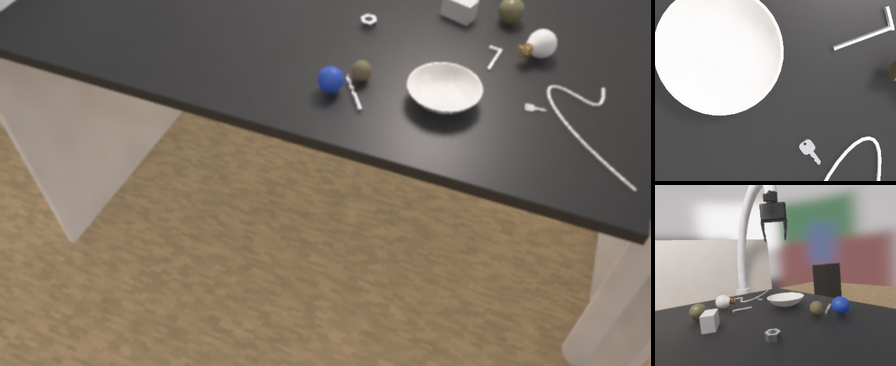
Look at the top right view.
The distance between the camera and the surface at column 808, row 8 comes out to 15.1 inches.
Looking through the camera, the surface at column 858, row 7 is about 15.4 inches away.
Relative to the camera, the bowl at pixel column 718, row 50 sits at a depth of 15.0 inches.
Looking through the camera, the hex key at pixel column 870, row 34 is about 15.5 inches away.
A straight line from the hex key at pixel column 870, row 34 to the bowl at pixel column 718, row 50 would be 7.3 inches long.
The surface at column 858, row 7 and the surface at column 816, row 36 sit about 2.4 inches from each other.
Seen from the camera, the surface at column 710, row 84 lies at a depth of 15.3 inches.
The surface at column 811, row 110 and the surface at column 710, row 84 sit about 5.3 inches from each other.
